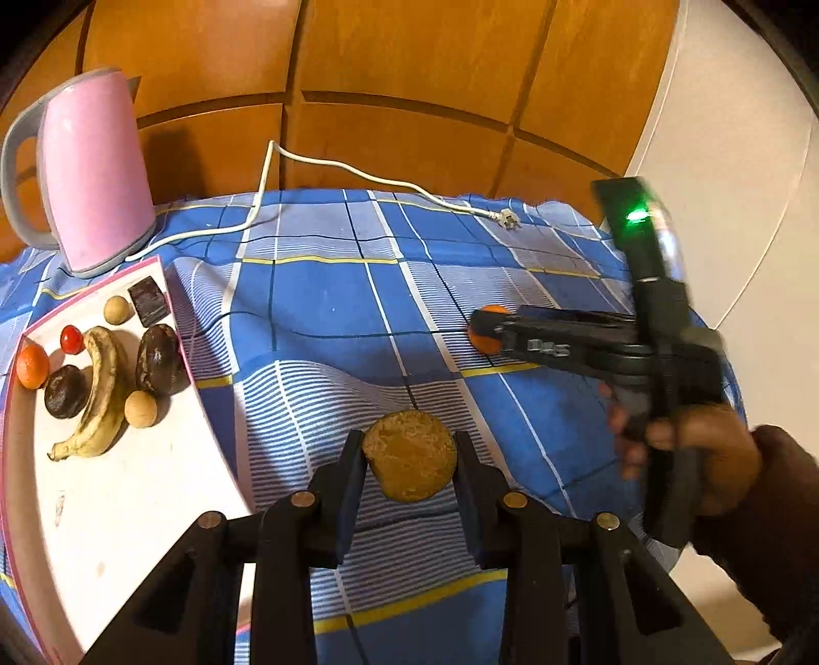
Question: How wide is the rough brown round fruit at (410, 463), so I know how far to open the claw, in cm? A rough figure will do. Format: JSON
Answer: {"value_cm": 3}

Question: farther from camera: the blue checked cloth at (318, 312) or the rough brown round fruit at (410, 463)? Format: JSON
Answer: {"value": "blue checked cloth"}

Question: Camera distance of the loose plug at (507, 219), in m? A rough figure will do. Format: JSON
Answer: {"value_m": 0.46}

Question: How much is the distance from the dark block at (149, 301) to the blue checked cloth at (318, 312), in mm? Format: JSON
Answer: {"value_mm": 146}

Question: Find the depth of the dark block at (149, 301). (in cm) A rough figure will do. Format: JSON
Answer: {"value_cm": 18}

